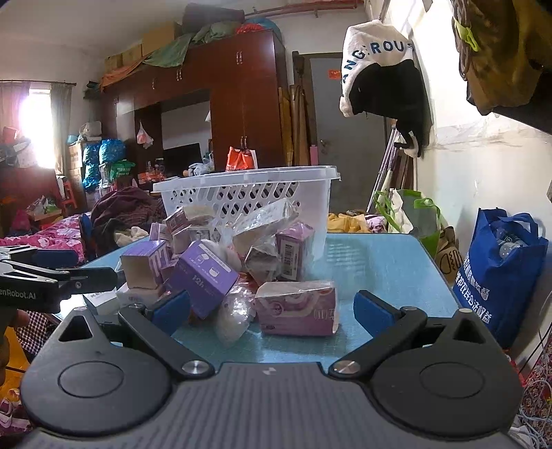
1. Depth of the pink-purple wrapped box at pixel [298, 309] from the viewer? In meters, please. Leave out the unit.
0.200
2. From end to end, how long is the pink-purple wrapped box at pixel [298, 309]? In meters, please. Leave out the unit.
0.067
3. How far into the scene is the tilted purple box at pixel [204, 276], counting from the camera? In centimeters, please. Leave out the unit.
19.5
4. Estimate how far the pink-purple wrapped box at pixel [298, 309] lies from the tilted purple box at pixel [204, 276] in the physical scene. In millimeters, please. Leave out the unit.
80
